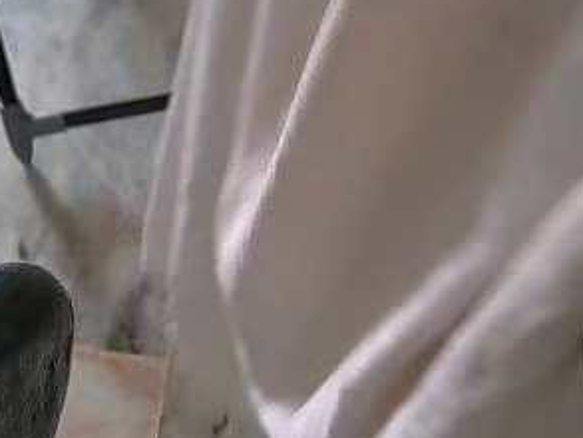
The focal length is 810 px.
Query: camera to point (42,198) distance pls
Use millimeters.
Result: Approximately 816 millimeters.
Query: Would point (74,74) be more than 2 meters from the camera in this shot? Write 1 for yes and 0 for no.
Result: 0
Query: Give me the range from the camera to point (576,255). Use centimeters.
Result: 8.7 centimeters or so.
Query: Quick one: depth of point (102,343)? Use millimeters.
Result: Maybe 747 millimeters.
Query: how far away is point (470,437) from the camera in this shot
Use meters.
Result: Depth: 0.106 meters.
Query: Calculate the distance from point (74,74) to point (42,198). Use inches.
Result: Somewhere around 6.2 inches.
